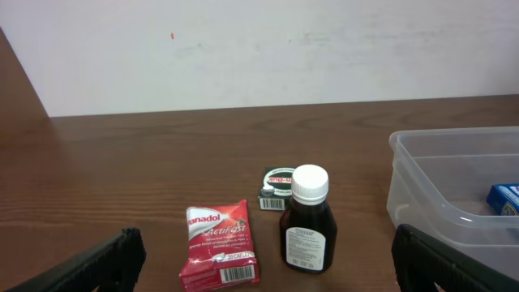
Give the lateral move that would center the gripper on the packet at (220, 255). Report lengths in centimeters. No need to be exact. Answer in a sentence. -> The off-center distance of the packet at (220, 255) from the gripper centerline is 4 centimeters to the left.
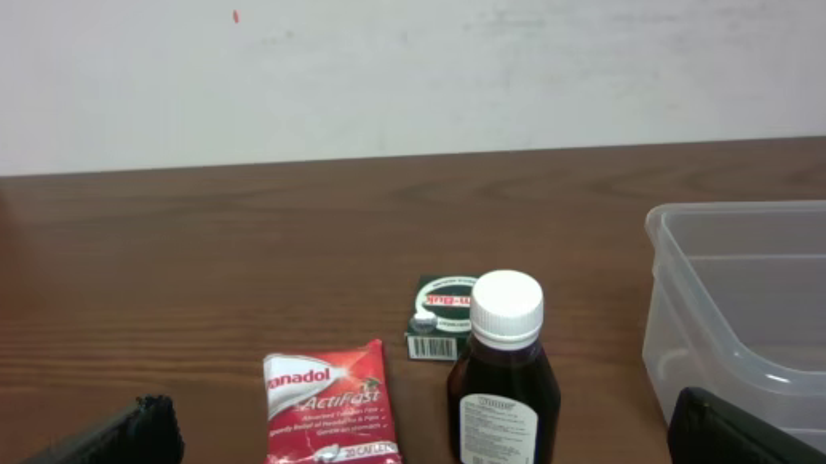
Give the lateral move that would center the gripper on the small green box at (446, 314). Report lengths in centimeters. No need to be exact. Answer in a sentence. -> The off-center distance of the small green box at (446, 314) from the gripper centerline is 2 centimeters to the right.
